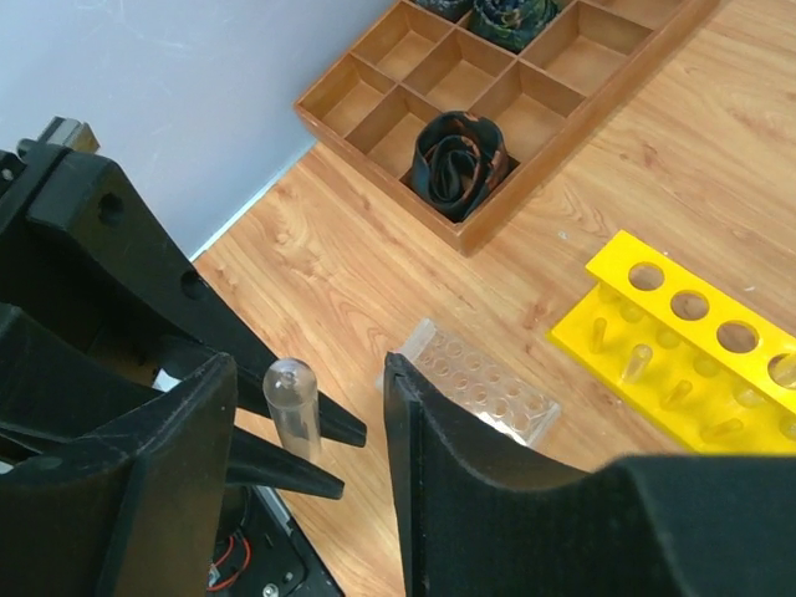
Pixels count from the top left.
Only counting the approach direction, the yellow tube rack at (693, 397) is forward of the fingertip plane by 11.7 centimeters.
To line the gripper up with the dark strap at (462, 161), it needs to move 12.7 centimeters right.
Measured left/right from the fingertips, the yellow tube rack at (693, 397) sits 27.5 centimeters right.
